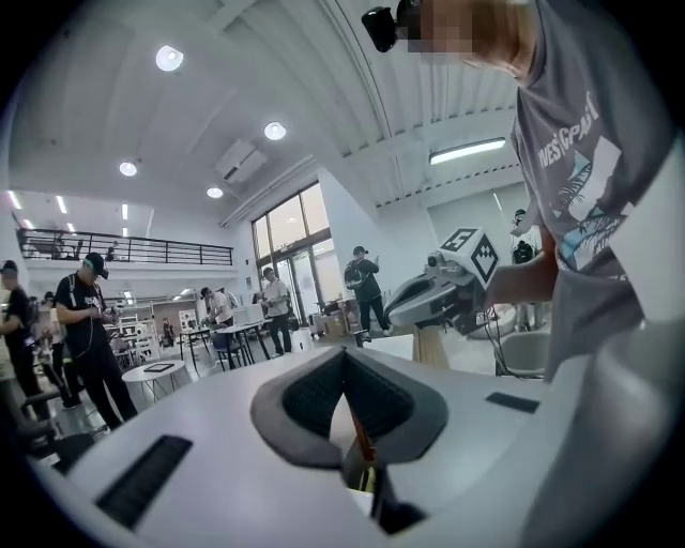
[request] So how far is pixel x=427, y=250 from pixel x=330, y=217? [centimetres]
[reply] Estimated: 251.7 centimetres.
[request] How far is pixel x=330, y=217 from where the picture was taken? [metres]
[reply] The camera is 4.107 metres from pixel x=330, y=217.
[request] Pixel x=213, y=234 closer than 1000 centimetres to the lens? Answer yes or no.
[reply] Yes.
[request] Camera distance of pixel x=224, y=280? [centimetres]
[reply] I'd estimate 560.0 centimetres.
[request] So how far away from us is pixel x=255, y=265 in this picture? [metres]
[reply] About 5.454 metres from the camera.
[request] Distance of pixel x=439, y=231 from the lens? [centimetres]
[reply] 313.6 centimetres.
